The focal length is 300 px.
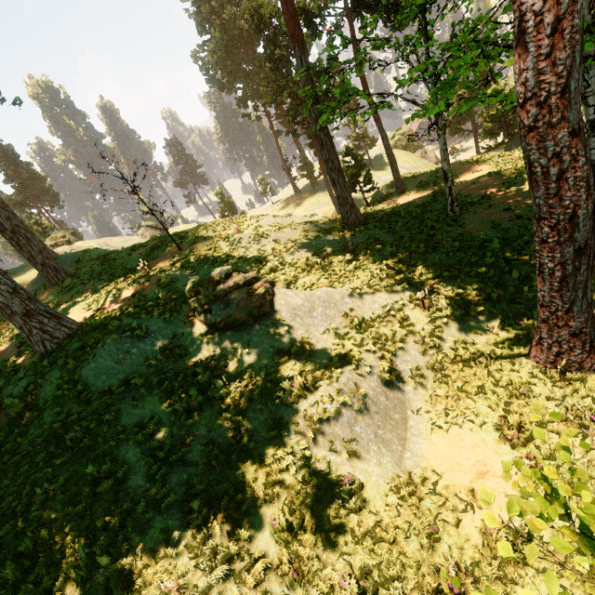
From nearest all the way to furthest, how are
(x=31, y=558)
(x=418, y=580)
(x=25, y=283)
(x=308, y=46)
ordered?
(x=418, y=580) → (x=31, y=558) → (x=25, y=283) → (x=308, y=46)

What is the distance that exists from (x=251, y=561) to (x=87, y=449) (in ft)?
16.9

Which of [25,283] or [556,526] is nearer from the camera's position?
[556,526]

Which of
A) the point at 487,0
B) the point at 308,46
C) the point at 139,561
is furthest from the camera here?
the point at 308,46

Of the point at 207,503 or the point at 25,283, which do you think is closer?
the point at 207,503

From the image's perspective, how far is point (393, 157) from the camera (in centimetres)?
2503

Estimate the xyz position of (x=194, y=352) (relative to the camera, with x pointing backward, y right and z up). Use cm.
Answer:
(-1012, -350, -188)

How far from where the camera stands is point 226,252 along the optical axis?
52.3 feet

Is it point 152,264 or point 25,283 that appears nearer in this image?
point 152,264

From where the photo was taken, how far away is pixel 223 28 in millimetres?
43531

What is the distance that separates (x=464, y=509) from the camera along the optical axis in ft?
19.2

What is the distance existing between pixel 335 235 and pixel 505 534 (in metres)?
14.2

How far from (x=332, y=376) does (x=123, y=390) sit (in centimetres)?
657

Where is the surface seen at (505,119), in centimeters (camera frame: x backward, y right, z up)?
(-3225, 2252, 1930)

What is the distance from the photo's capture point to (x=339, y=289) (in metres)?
11.4

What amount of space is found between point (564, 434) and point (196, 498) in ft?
22.8

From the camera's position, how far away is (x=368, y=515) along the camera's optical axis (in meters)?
6.02

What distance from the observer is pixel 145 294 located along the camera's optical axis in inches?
529

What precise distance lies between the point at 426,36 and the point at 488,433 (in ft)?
45.6

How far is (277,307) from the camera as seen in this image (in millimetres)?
10430

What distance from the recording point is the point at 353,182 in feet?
91.6

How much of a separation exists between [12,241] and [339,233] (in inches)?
825

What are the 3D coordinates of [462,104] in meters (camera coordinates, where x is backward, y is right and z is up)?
(-6.90, 3.83, 4.48)
